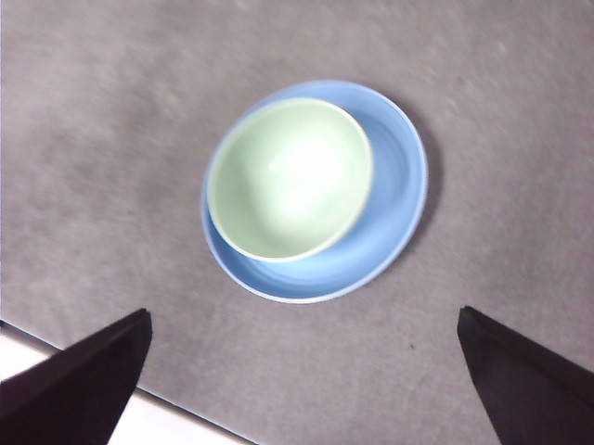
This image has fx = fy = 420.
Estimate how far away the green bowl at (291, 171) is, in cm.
34.7
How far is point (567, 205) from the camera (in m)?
0.306
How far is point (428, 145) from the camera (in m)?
0.358
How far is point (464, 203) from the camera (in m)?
0.333
